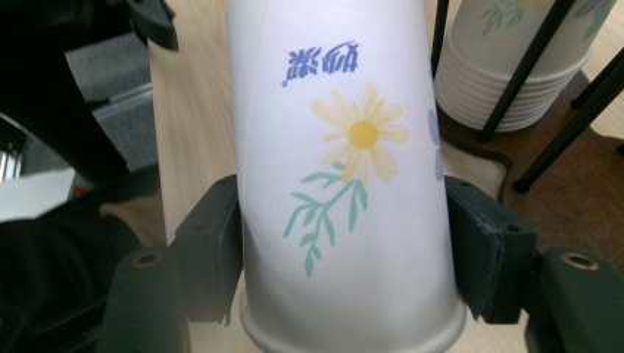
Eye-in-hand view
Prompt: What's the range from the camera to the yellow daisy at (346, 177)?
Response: 5.6 cm

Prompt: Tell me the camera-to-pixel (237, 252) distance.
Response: 7.2 cm

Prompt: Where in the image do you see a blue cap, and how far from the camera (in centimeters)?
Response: not visible

